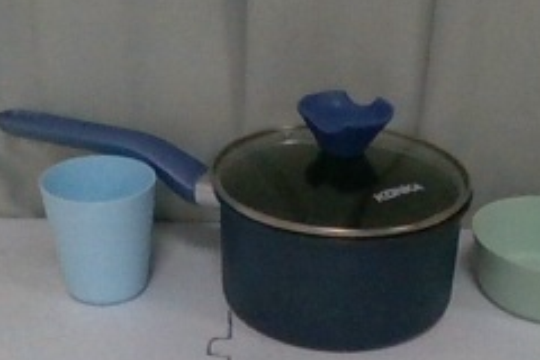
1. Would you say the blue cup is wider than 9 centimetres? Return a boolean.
False
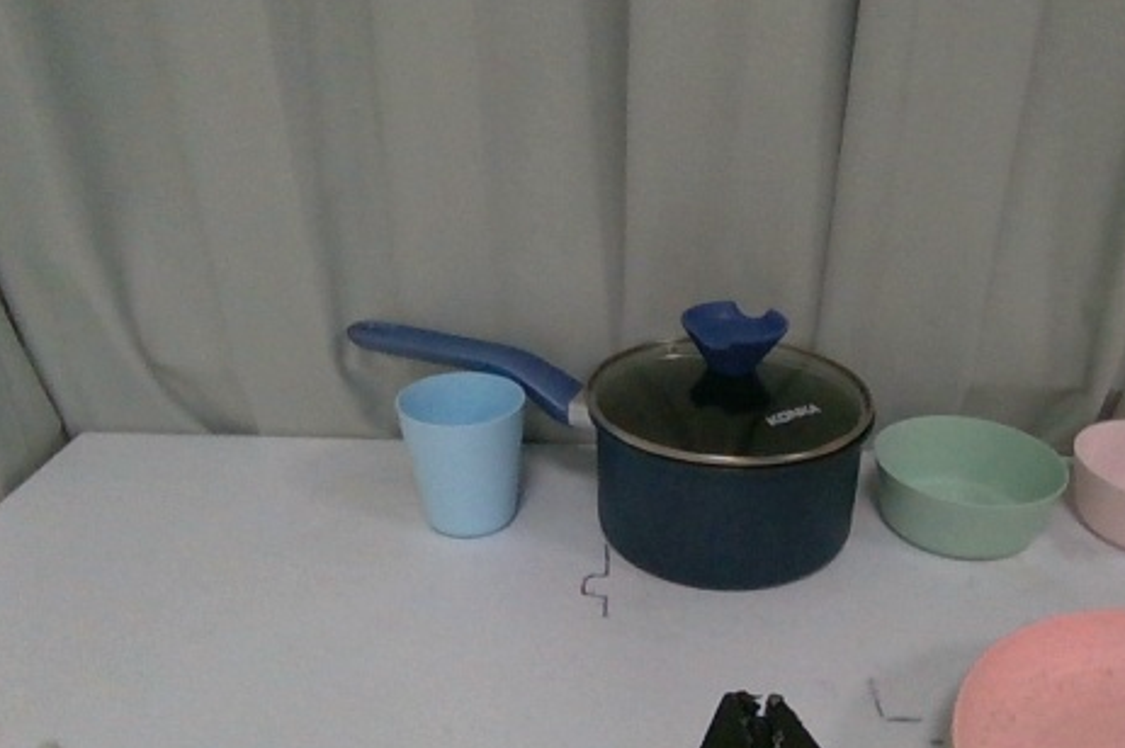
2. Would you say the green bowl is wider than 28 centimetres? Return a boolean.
False
